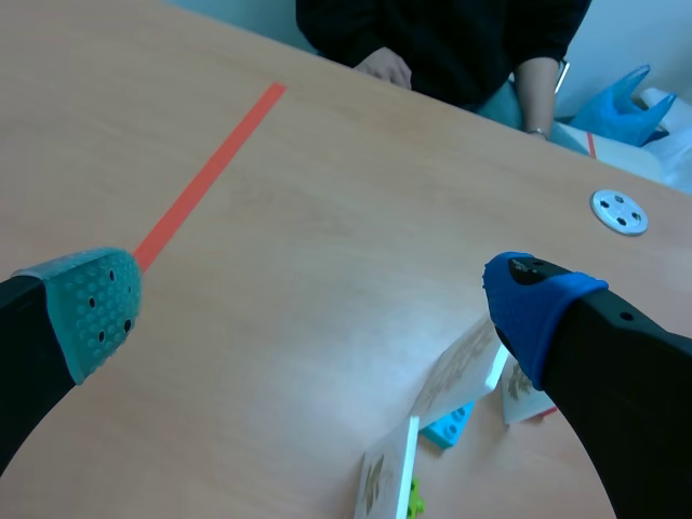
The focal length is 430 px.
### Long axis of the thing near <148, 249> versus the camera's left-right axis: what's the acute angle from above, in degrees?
71°.

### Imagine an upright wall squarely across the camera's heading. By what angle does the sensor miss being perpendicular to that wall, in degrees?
36°.

